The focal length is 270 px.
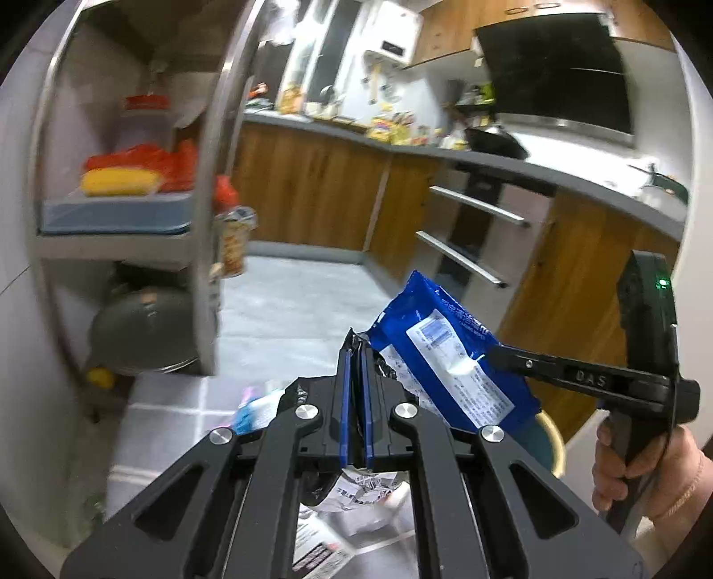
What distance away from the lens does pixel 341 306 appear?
125.2 cm

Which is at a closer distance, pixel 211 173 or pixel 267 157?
pixel 211 173

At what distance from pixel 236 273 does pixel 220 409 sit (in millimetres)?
996

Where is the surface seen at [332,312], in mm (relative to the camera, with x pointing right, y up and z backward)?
(-91, -86, -1188)

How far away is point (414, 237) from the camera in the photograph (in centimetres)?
126.0

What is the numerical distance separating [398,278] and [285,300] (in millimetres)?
573

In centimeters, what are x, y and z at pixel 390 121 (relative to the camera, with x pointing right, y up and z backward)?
(25.9, 119.5, -164.4)

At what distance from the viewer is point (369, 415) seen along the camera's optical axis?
0.08 m

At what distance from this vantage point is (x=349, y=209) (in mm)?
1566

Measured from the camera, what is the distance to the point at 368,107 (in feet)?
5.73

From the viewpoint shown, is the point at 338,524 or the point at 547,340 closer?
the point at 338,524

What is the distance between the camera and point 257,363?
2.585 feet

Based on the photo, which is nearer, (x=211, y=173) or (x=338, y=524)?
(x=338, y=524)

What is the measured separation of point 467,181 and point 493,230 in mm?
243

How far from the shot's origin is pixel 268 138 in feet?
3.94

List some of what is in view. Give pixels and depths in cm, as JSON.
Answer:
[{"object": "blue wrapper", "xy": [450, 356], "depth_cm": 21.9}]

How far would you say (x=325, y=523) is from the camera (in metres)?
0.25

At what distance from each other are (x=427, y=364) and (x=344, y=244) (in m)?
1.50
